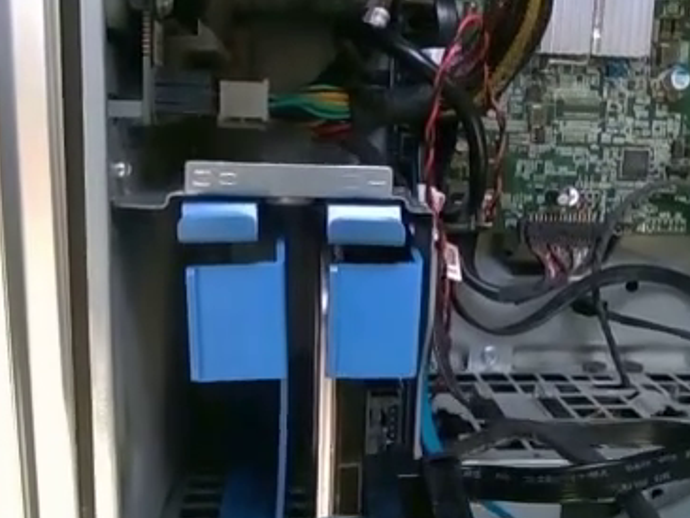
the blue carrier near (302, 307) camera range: 17.3 centimetres.
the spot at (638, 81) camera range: 29.6 centimetres.
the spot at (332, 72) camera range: 27.5 centimetres.
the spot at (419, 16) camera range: 27.5 centimetres.
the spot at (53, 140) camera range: 29.9 centimetres.
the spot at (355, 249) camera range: 16.5 centimetres.
